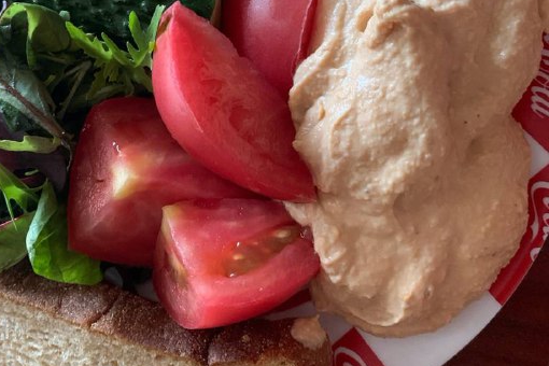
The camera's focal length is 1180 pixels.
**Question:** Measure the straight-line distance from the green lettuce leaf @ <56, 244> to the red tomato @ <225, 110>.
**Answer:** 7.3 centimeters

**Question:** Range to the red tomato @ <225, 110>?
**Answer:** 35.8 centimeters

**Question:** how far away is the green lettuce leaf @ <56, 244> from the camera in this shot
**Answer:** 38.0 centimeters

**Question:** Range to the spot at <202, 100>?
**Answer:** 35.4 centimeters

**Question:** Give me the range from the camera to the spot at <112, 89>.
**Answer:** 38.1 centimeters

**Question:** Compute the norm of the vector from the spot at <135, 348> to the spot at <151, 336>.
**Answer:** 0.7 centimeters

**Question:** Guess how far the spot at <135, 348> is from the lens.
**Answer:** 37.9 centimeters

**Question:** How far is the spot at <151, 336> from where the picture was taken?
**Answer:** 37.8 centimeters

